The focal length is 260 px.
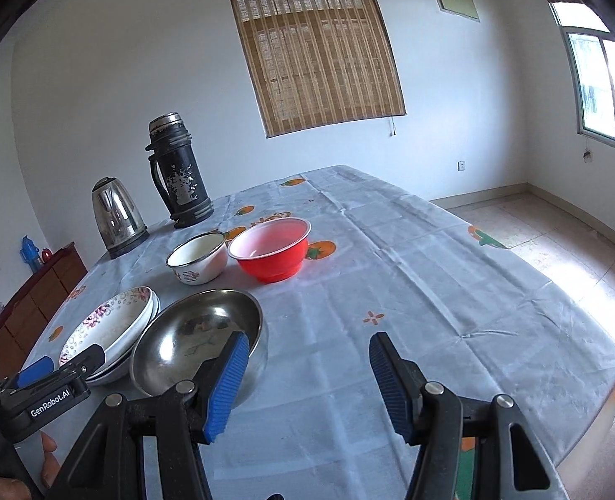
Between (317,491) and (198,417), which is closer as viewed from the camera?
(198,417)

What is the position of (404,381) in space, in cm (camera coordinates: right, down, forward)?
(3.4, 4.4, 7.5)

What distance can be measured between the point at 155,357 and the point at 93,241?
2.54 meters

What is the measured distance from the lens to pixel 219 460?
0.14 m

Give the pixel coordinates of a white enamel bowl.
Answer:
[198, 258]

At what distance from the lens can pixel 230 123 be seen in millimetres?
1713

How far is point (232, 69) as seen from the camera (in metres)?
1.52

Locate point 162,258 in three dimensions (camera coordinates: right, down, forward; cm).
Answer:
(-33.0, 1.4, 52.0)

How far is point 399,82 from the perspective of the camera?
5.695 ft

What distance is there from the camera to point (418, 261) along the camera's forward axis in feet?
1.01

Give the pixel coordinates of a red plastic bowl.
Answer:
[272, 250]

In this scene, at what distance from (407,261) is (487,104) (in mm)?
2804

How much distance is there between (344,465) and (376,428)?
3.6cm

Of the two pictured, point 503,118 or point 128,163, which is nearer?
point 128,163

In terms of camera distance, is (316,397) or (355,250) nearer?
(316,397)

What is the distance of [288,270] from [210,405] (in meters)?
0.26

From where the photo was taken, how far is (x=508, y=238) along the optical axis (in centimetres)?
163.8

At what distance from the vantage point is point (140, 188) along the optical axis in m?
1.76

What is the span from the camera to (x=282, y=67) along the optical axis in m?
1.61
